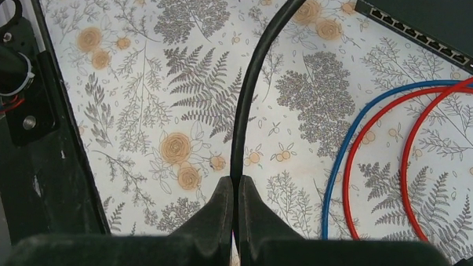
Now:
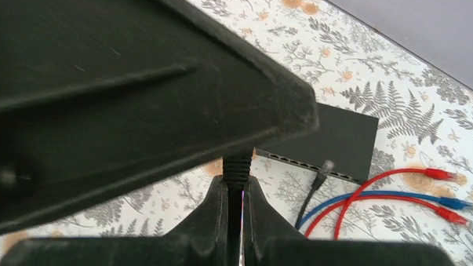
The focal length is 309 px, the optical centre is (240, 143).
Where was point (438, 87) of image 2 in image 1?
out of view
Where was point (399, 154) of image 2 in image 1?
out of view
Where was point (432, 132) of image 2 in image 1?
out of view
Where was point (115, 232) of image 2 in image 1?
[179, 53]
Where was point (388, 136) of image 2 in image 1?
out of view
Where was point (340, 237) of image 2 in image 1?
[423, 126]
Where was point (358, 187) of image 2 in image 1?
[469, 77]
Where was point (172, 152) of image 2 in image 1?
out of view
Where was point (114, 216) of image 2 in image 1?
[182, 37]
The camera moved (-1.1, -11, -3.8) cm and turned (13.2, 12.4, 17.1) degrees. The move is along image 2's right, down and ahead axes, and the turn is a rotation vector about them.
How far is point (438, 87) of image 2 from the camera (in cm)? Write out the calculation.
In image 1: out of view, so can't triangulate
Depth: about 49.2 cm
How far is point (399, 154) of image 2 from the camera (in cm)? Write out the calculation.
In image 1: out of view, so can't triangulate
Depth: about 45.0 cm
